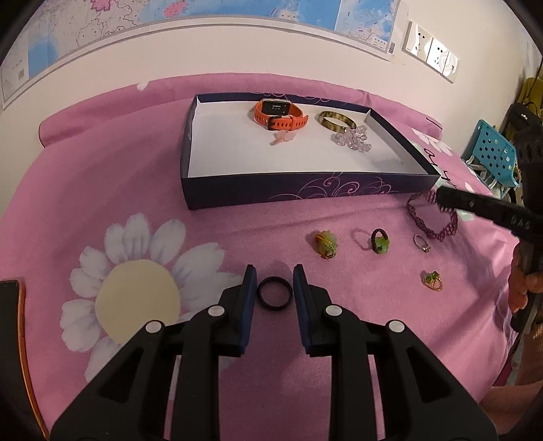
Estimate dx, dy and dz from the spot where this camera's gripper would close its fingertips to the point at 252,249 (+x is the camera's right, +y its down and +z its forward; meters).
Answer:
(-0.014, -0.014, 0.010)

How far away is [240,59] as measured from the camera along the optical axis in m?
0.276

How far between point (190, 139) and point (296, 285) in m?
0.156

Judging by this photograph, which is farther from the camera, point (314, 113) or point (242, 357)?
point (314, 113)

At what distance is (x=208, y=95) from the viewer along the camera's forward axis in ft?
0.789

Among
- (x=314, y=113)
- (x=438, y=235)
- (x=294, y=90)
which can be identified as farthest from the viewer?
(x=294, y=90)

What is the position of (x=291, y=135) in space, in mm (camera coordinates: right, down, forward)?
(21, -96, 227)

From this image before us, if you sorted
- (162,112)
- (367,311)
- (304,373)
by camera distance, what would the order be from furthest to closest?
(162,112) → (367,311) → (304,373)

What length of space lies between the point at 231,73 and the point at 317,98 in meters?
0.153

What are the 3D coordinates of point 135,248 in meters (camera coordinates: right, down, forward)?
(-0.098, 0.021, 0.123)

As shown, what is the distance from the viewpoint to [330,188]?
0.173 meters

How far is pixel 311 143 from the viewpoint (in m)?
0.237

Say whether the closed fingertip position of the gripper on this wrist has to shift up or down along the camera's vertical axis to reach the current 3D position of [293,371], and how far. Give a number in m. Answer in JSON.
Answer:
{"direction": "down", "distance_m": 0.050}

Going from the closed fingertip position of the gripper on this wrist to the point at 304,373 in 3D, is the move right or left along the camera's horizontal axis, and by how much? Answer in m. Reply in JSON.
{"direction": "right", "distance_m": 0.018}

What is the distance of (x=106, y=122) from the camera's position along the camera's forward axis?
218 mm

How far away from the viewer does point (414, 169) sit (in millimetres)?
247

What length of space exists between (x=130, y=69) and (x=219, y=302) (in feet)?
1.281

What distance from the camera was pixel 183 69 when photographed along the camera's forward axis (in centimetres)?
26.2

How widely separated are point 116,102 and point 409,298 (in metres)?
0.468

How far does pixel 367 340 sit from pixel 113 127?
0.351 m

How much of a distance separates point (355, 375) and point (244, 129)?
250mm

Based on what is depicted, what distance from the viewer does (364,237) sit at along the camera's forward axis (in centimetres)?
16.1

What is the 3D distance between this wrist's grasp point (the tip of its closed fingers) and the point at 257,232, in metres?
0.033

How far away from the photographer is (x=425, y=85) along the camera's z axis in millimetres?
353

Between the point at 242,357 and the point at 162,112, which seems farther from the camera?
the point at 162,112

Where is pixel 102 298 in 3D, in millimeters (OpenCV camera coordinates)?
(-112, 52, 95)

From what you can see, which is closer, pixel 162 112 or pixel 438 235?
pixel 438 235
